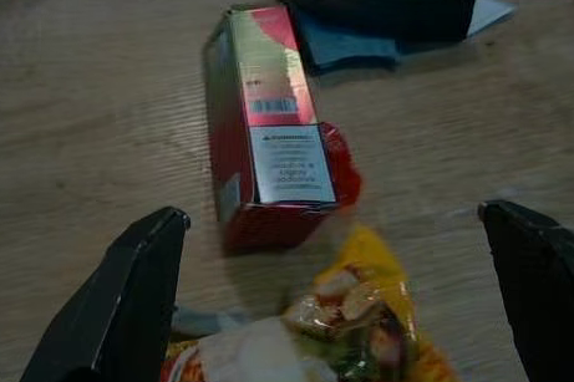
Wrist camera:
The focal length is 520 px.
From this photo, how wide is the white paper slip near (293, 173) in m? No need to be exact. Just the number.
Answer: 0.03
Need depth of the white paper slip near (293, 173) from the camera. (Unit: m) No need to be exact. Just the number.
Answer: 0.19
